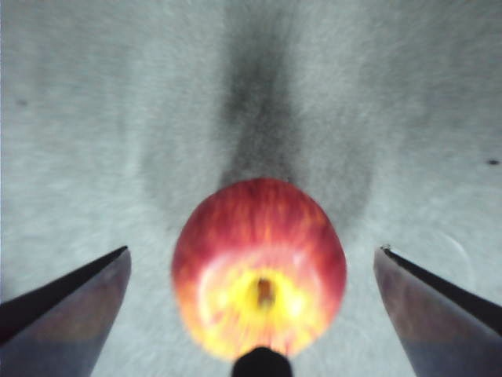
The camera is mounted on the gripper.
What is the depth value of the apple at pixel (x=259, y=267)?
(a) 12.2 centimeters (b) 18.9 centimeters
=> (a) 12.2 centimeters
